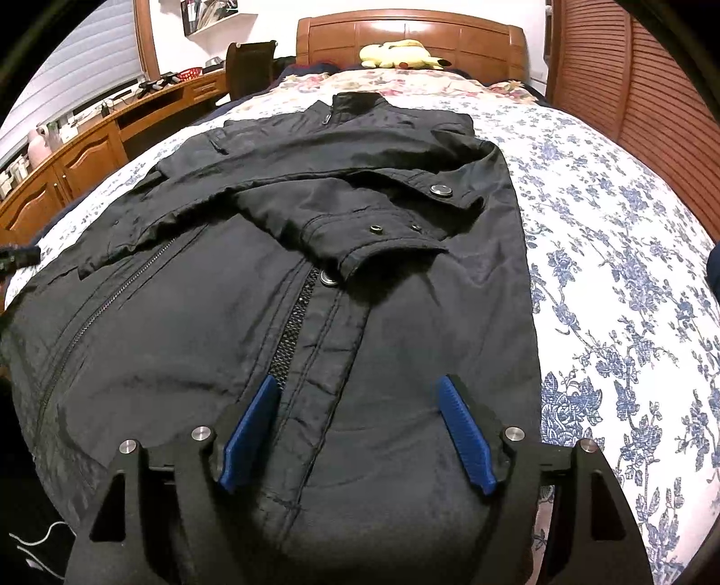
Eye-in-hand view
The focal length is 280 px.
Does pixel 365,139 appear closer to the camera than pixel 204,403 in this picture?
A: No
B: Yes
Answer: A
From this vantage point, how far off is pixel 414,385?
A: 3.4 centimetres
B: 7.8 centimetres
C: 11.7 centimetres
D: 5.2 centimetres
Answer: C
Pixel 451,321 closer than pixel 290,116?
A: Yes
B: No
Answer: A
Pixel 318,543 and pixel 398,218: which one is nearer to the camera?
A: pixel 398,218
B: pixel 318,543
Answer: B
I want to know how far pixel 414,385 is from pixel 204,403.
A: 19.0 centimetres
B: 2.3 centimetres
C: 4.6 centimetres
D: 9.4 centimetres
Answer: D
